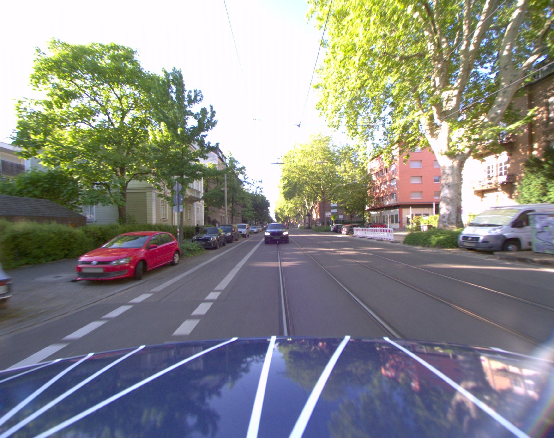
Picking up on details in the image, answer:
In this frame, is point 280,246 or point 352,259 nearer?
point 352,259

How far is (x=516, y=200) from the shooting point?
16.8 meters

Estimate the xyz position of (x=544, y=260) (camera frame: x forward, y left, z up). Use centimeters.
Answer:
(786, -948, -149)

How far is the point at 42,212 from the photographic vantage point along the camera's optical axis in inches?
404

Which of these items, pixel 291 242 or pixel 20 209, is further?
pixel 291 242

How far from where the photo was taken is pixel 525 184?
626 inches

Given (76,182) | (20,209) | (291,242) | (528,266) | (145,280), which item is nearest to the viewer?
(145,280)

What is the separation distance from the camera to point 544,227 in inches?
308

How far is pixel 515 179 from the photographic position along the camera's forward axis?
20726 millimetres

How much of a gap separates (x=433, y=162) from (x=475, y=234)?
3674 centimetres

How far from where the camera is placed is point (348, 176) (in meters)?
40.7

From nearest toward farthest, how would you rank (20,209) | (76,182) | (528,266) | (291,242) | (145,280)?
(145,280), (528,266), (20,209), (76,182), (291,242)

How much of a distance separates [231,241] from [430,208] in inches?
1517

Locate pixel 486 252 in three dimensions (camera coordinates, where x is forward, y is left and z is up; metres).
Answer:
(9.85, -9.33, -1.49)

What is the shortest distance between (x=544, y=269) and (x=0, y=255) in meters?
18.0

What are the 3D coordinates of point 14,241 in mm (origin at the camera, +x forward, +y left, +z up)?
(7548, 9274, -815)

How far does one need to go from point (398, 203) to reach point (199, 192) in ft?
114

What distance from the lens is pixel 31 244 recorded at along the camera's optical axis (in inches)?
310

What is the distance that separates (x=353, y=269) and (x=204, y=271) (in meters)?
5.55

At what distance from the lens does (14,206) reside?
9.41 meters

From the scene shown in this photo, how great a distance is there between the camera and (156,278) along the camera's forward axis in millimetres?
7331

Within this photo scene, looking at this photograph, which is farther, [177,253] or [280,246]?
[280,246]

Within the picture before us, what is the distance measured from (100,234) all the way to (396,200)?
43716mm
